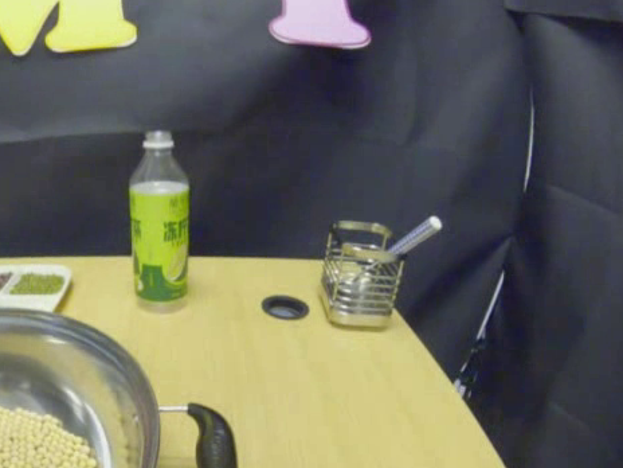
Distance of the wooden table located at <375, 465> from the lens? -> Its depth is about 0.281 metres.
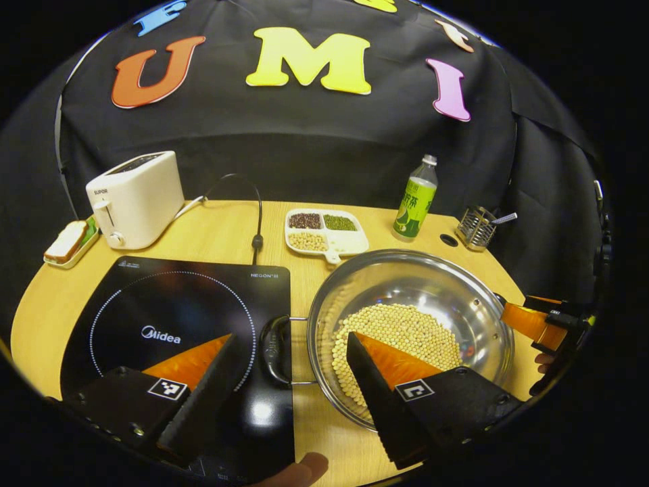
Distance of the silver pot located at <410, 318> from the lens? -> Its depth is about 0.253 metres.
